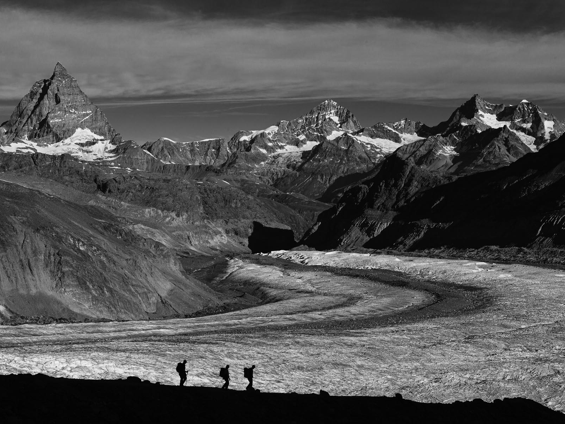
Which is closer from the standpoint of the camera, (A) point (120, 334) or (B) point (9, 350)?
(B) point (9, 350)

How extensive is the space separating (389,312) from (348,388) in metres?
33.9

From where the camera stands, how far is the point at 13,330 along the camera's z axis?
41.7 m

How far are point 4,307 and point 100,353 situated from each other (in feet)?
64.9

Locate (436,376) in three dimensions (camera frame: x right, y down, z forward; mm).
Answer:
(9089, 9694, 35134)

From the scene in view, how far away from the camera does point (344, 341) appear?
43334 millimetres

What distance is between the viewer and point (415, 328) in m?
49.6

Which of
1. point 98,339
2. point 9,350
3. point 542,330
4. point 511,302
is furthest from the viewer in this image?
point 511,302

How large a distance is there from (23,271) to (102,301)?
760 cm

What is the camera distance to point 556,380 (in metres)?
34.6

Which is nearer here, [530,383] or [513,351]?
[530,383]

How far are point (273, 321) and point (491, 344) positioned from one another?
19.2 metres

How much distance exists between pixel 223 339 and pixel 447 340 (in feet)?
54.8

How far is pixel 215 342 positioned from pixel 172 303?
26.9 meters

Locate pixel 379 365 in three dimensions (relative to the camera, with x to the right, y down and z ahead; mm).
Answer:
(6038, 9591, 37194)

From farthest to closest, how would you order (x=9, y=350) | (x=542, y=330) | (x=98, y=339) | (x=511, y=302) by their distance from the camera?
1. (x=511, y=302)
2. (x=542, y=330)
3. (x=98, y=339)
4. (x=9, y=350)

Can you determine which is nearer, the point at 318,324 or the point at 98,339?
the point at 98,339

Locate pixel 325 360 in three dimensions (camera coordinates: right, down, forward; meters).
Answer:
(2.67, 9.35, 37.41)

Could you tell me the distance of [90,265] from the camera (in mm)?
59717

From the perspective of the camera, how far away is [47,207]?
235 ft

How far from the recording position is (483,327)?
5090cm

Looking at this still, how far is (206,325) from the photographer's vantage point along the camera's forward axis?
50.8 meters

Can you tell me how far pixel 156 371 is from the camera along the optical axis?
3247 centimetres
